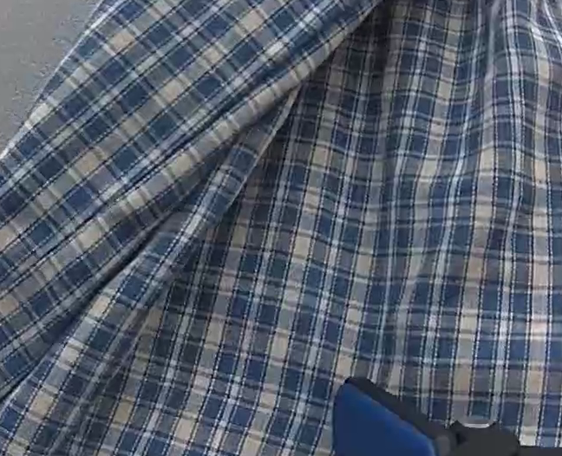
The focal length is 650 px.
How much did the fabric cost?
I can't tell the fabric's price from the photo.
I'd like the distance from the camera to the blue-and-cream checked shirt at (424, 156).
7.2in
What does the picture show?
A close view of creased blue, white and beige plaid fabric, with a blue and black gripper part at the bottom edge and a bit of grey surface at the top left.
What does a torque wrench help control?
It helps control how tightly a bolt or nut is fastened.
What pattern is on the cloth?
A plaid check pattern
